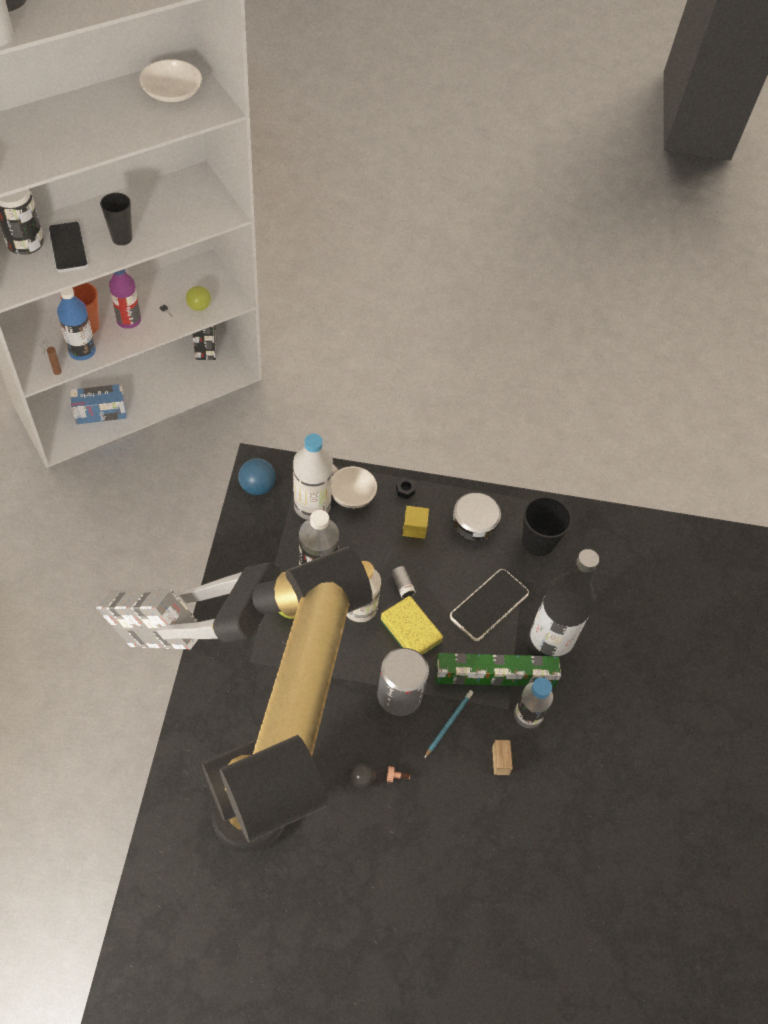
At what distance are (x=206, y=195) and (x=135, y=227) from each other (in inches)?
7.82

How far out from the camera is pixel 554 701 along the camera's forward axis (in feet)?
5.701

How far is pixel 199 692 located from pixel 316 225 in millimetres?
2071

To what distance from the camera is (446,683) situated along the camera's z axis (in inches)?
68.42

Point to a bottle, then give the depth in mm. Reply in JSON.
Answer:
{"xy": [564, 610], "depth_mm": 1612}

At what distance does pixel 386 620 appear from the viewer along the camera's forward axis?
1767 millimetres

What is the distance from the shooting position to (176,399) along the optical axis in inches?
116.13

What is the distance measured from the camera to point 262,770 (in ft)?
3.683

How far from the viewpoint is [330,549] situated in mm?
1736

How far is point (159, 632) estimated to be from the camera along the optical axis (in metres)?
1.572

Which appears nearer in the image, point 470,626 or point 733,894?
point 733,894

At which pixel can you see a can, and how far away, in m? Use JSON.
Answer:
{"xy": [402, 681], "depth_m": 1.618}

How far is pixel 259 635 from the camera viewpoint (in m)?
1.764

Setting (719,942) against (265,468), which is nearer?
(719,942)

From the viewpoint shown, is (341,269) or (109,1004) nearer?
(109,1004)

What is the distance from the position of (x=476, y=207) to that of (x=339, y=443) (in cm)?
108.1

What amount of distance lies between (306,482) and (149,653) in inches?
37.47

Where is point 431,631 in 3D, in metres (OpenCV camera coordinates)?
(0.080, 0.201, 1.760)

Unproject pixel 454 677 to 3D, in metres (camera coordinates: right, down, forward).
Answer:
(0.116, 0.272, 1.717)
